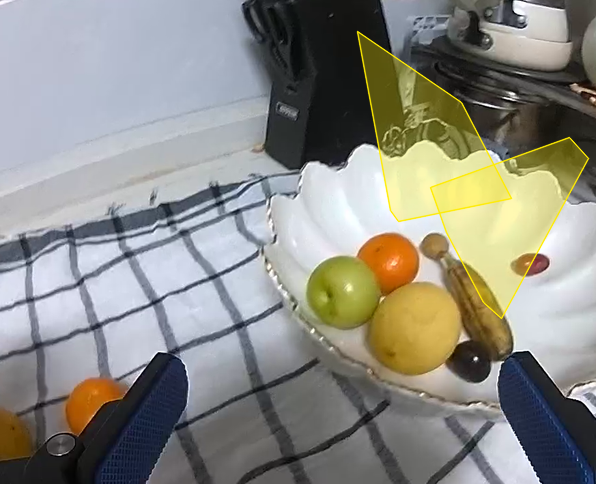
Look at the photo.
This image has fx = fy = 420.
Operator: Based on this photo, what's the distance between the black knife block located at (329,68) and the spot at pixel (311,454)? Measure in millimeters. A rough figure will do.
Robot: 357 mm
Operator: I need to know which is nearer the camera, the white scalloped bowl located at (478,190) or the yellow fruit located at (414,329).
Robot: The yellow fruit
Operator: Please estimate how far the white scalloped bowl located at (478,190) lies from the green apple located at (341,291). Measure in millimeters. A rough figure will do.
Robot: 196 mm
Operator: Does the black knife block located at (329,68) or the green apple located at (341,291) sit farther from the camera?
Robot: The black knife block
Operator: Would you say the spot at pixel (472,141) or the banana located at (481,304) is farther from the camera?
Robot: The spot at pixel (472,141)
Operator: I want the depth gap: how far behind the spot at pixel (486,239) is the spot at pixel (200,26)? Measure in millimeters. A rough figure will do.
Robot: 71 mm
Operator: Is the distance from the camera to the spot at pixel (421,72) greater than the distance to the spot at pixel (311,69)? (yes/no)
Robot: Yes
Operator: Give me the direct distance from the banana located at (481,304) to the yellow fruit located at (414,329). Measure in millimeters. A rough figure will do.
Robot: 66 mm
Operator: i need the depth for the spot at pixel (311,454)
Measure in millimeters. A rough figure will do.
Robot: 221 mm
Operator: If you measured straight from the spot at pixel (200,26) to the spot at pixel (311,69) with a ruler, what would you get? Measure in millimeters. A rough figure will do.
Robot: 147 mm
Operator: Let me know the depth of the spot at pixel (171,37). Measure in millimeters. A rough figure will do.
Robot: 421 mm
